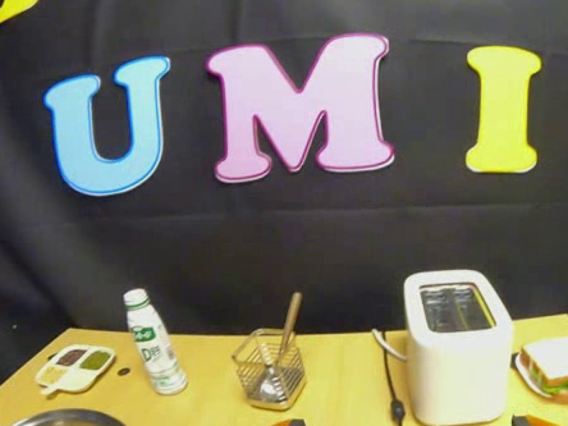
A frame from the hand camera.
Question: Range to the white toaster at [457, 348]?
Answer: 41.5 cm

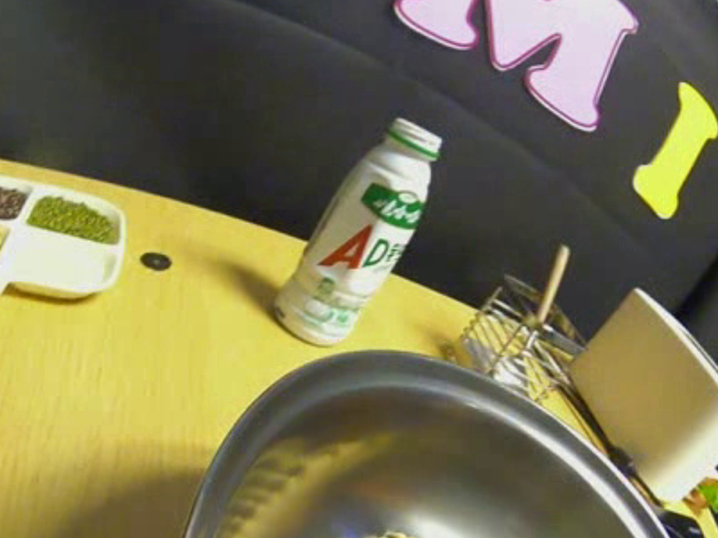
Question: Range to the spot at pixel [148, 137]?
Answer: 57.9 cm

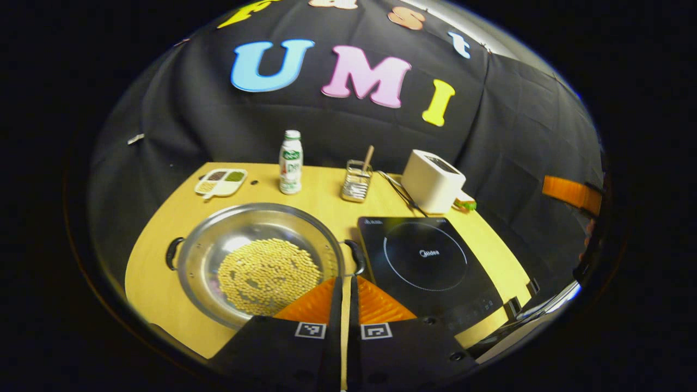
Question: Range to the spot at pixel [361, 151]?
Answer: 75.3 cm

